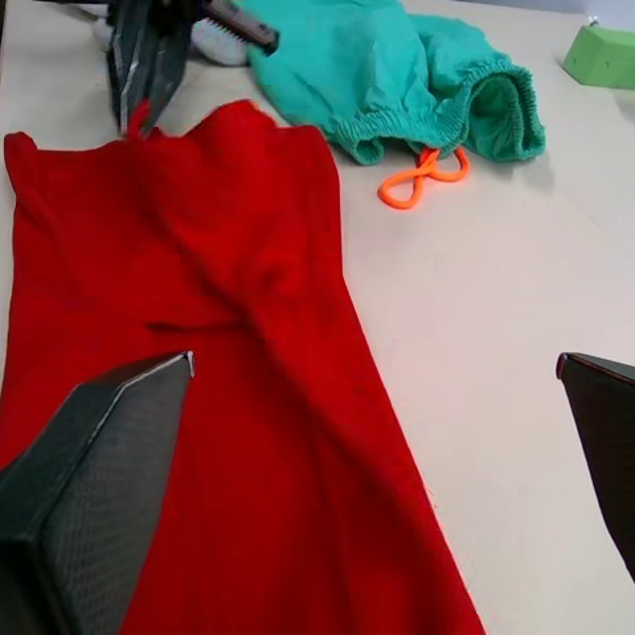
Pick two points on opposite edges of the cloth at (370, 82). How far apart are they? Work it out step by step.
True size ≈ 20.6 cm
Edges: (258, 82), (531, 82)
Size in pixels = 531 − 258 = 273 px
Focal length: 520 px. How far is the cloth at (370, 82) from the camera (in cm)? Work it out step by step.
Distance from the camera = focal length × true size / size in pixels = 520 × 20.6 / 273 = 39.2 cm
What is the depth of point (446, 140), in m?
0.377
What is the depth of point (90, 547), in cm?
6.1
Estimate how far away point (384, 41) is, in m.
0.421
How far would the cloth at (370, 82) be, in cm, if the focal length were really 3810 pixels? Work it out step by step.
Distance from the camera = focal length × true size / size in pixels = 3810 × 20.6 / 273 = 287.5 cm
